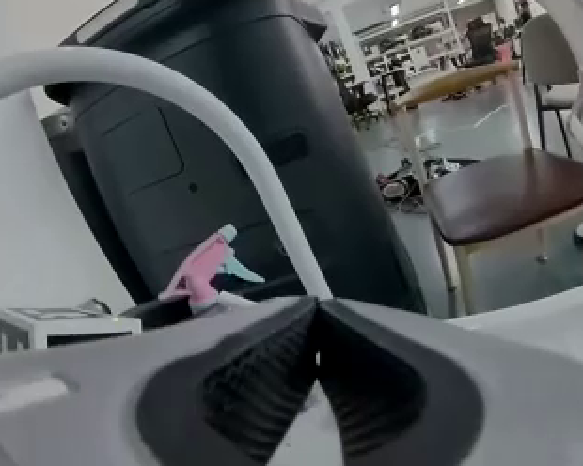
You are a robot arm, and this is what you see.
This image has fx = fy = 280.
* **bottle pixel:** (200, 265)
* **depth at the point at (544, 62):** 27.2 inches
* **depth of the point at (72, 12):** 45.5 inches
